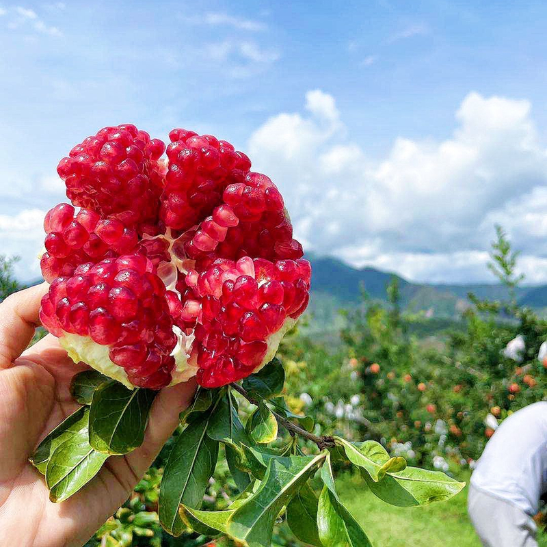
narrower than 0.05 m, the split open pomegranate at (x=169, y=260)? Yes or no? no
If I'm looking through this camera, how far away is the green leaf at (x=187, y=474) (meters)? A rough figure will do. 0.34 m
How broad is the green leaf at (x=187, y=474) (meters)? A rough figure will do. 0.02 m
